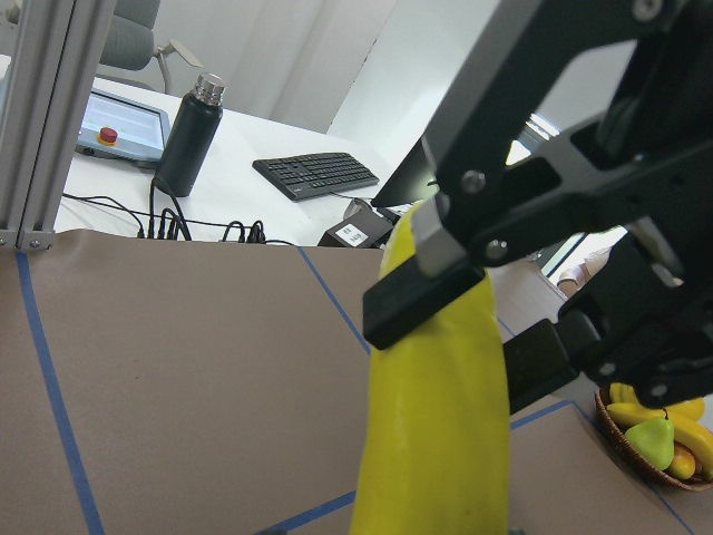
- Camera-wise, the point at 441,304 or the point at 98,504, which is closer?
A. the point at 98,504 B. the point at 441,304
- B
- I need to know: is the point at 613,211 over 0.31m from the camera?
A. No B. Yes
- A
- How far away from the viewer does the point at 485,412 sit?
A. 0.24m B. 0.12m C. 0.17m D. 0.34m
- C
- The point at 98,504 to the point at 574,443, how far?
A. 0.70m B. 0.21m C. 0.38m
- A
